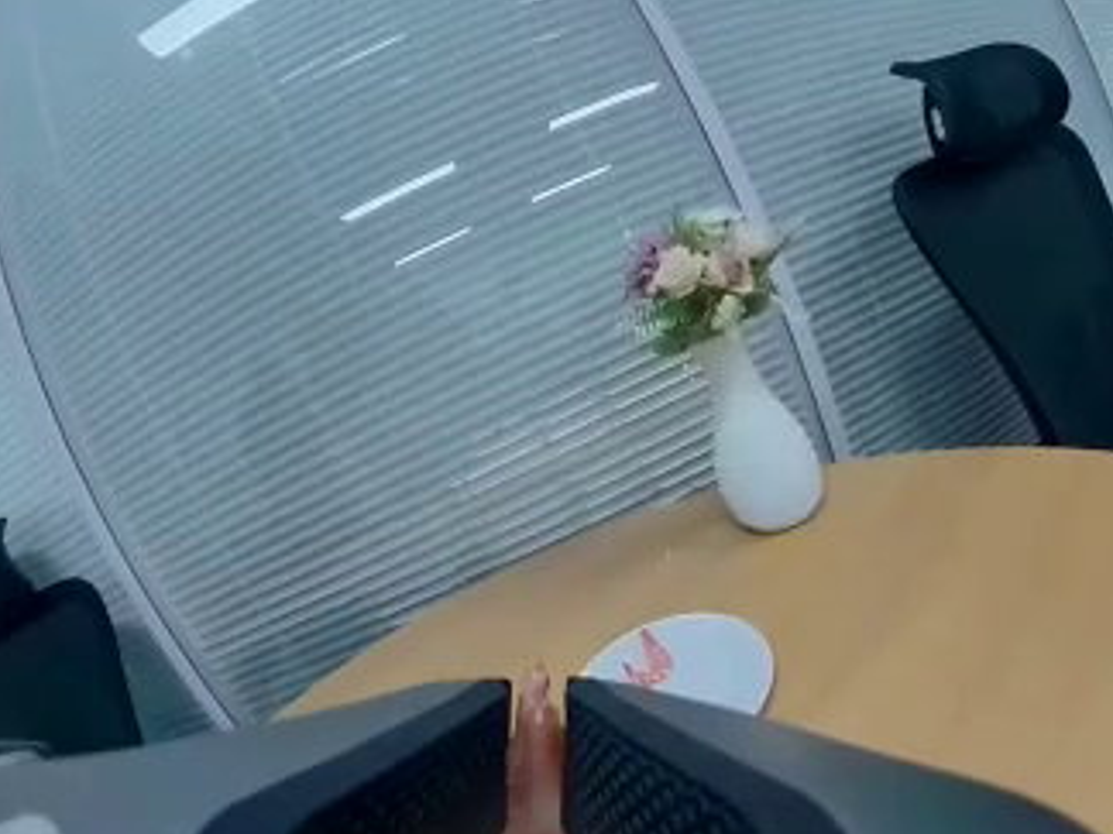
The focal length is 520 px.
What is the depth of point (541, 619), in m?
0.53
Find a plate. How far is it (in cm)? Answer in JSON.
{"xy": [712, 657], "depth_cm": 34.6}
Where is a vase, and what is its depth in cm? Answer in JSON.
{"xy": [764, 458], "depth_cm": 46.7}
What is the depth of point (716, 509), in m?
0.59
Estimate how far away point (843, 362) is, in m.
0.72
